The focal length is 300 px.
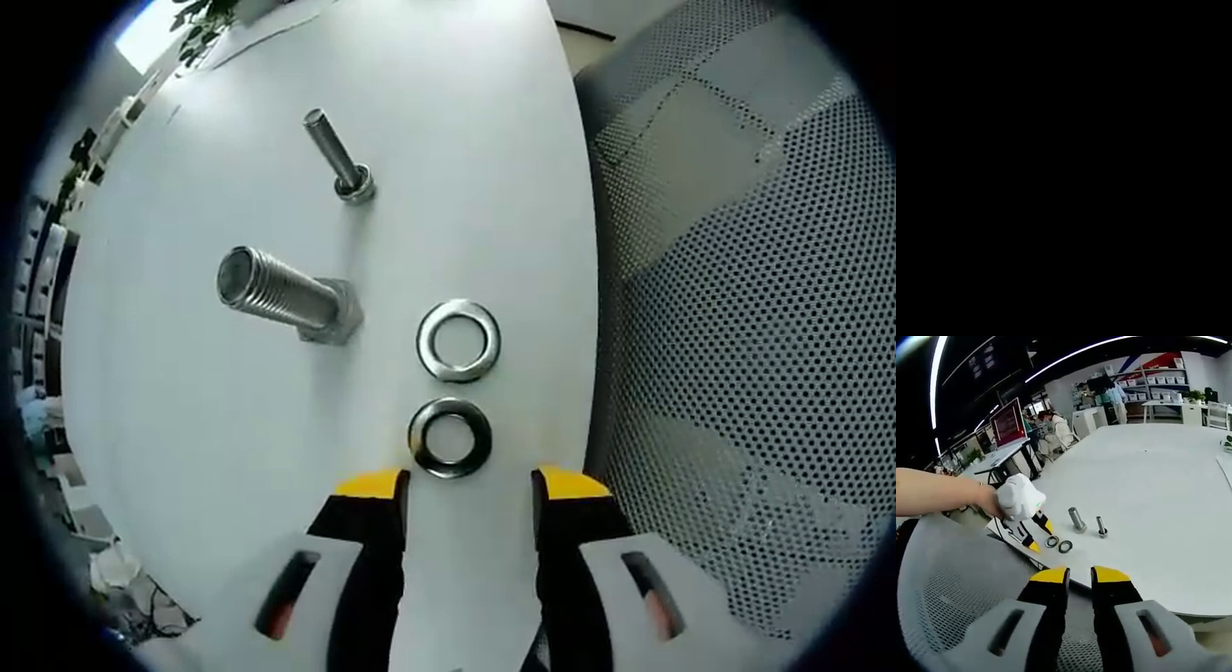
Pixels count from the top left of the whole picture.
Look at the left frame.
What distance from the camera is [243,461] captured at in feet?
0.407

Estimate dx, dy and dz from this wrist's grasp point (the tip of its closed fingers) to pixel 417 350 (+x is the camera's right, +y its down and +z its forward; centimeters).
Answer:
(-1.8, -4.6, 0.3)

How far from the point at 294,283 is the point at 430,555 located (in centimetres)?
13.6

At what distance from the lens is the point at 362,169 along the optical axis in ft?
0.402

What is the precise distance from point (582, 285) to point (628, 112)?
14.3 centimetres

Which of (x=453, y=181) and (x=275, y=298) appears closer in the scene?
(x=275, y=298)

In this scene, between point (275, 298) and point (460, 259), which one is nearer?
point (275, 298)

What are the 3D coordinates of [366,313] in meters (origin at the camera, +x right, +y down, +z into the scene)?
(-0.046, -0.012, 0.130)

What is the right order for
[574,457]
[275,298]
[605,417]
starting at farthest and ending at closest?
[605,417] → [574,457] → [275,298]

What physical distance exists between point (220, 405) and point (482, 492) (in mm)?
156

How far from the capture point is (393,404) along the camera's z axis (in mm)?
126

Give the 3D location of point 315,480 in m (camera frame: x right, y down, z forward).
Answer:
(-0.076, 0.071, 0.123)

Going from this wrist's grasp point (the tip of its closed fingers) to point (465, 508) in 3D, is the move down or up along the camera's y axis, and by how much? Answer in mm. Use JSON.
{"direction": "down", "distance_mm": 28}

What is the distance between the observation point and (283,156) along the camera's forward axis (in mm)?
141

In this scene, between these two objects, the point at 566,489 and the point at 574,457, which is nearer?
the point at 566,489

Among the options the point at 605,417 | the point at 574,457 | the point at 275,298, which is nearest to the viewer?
the point at 275,298

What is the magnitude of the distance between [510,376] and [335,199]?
12.9cm

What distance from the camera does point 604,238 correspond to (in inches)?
5.93

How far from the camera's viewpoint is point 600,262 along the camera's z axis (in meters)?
0.149

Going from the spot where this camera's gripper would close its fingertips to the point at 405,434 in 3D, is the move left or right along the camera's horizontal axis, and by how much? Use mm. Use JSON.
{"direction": "left", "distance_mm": 25}

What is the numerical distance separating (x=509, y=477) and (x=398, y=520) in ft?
0.206

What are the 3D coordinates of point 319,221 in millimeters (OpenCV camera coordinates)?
(-78, -64, 135)

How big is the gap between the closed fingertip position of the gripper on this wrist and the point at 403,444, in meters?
0.026

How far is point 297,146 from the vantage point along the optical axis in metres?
0.142

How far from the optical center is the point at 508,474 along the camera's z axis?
123mm

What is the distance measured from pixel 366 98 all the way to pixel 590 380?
0.224 m

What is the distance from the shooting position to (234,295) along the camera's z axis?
63 mm
